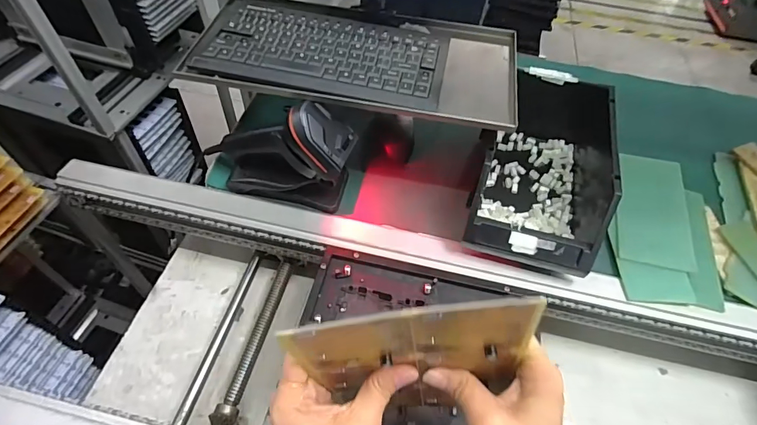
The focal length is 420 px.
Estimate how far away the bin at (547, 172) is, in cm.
56.7
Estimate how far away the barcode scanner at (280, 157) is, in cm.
54.5
